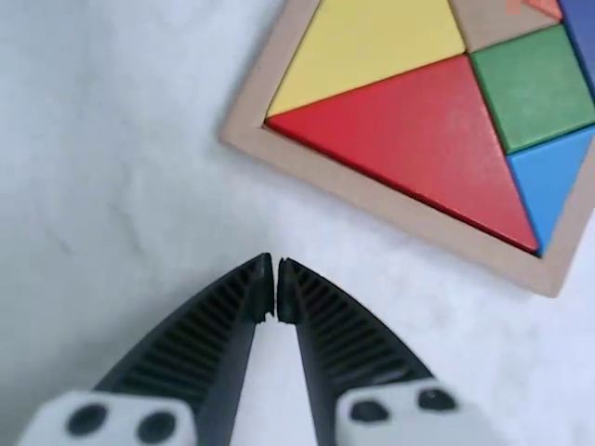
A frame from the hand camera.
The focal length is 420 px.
**Question:** Say the depth of point [547, 252]. Give it in cm. Digits only.
**Answer:** 15.4

**Question:** Would you say point [208, 389] or point [528, 360] is farther from the camera?
**Answer:** point [528, 360]

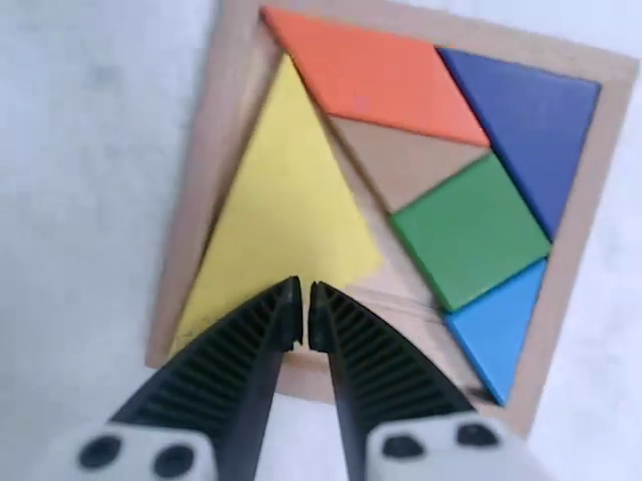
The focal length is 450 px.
**Question:** Say the depth of point [168, 261]. Give it in cm. Digits only.
**Answer:** 14.1

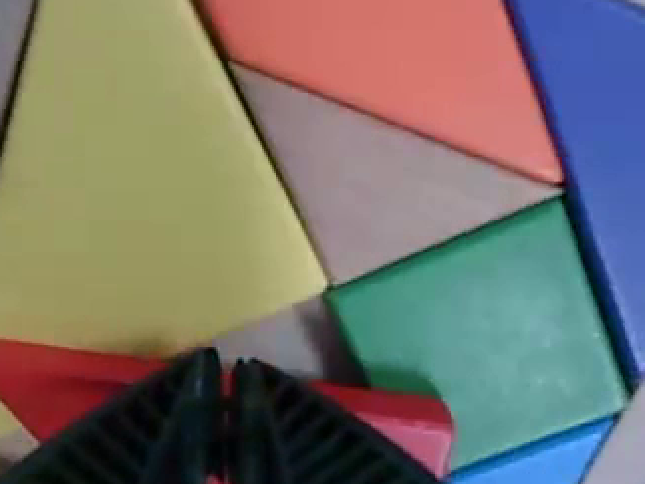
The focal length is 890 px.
**Question:** Say the depth of point [614, 294]. Give it in cm. Digits only.
**Answer:** 13.4

